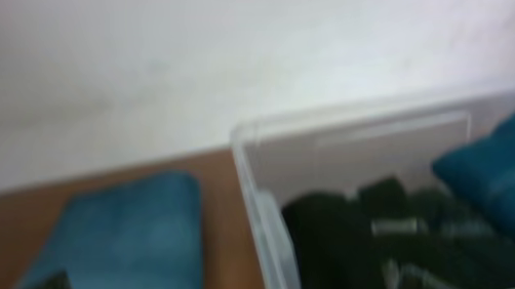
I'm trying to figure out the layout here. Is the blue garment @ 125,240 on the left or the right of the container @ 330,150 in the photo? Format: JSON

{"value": "left"}

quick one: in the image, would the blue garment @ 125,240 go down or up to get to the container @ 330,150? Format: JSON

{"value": "up"}

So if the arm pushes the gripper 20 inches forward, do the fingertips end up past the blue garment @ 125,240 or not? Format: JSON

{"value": true}

